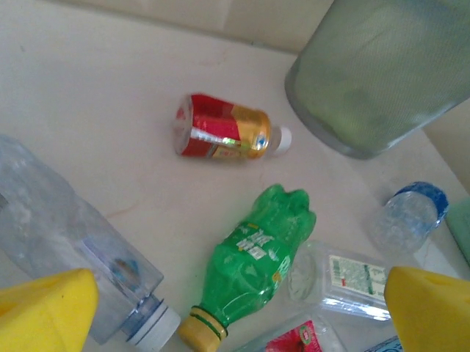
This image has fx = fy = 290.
If I crop a thin strip at a time from the left side, which of the white cap @ (162,324) or the green bottle @ (248,265) stays in the picture longer?

the green bottle

To move the white cap @ (162,324) away from the middle of the image, do I slide it right or left?

left

A graduated filter darkens the photo progressively toward its bottom edge. Which of the green bottle @ (248,265) or the white cap @ (162,324) gets darkened more?

the white cap

